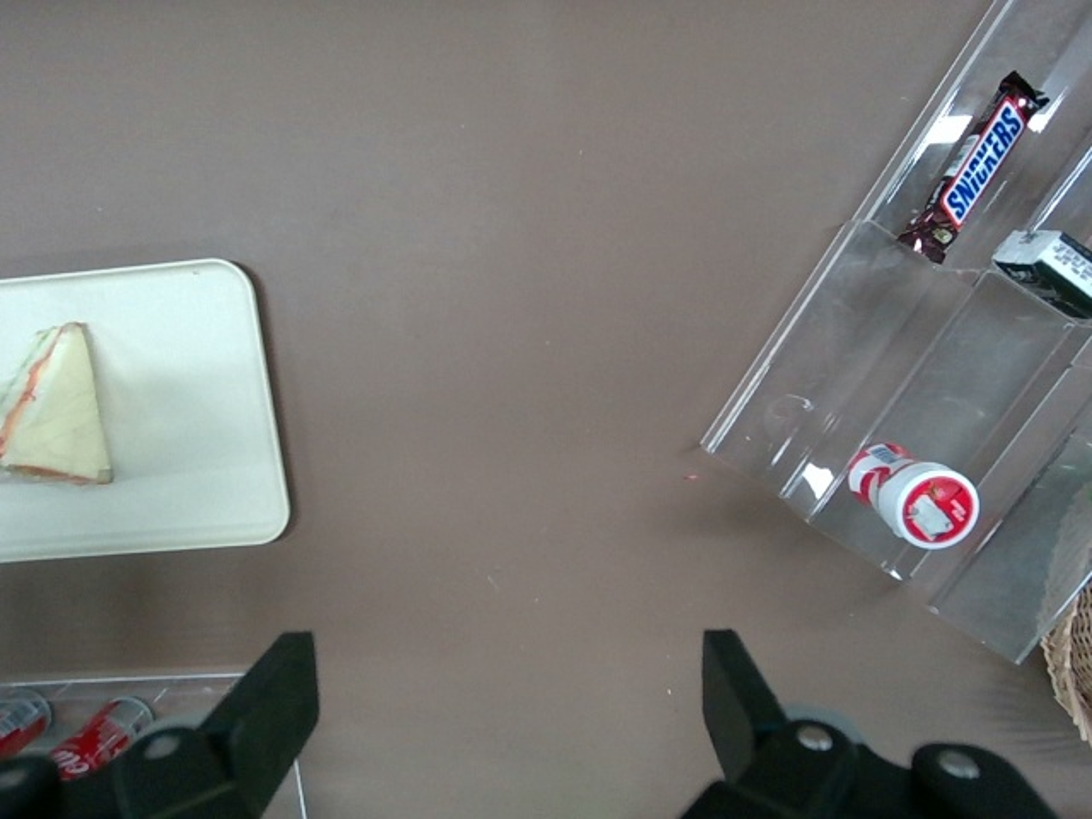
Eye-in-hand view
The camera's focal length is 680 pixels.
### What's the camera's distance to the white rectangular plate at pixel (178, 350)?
0.606m

